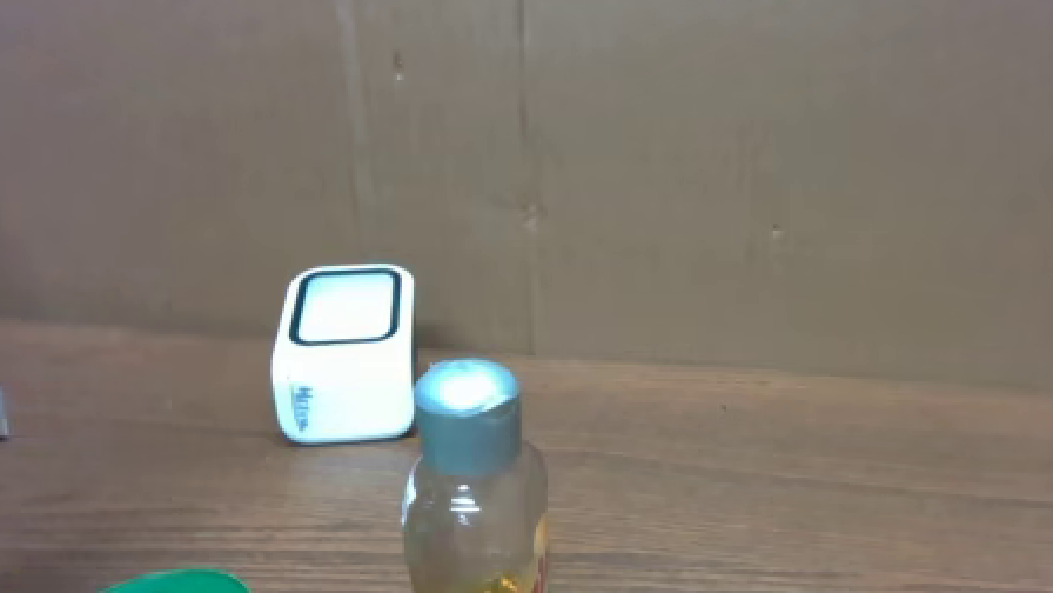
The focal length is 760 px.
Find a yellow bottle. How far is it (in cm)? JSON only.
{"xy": [473, 497], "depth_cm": 22.5}
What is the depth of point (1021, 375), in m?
0.59
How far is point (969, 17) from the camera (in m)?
0.50
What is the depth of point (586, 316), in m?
0.64
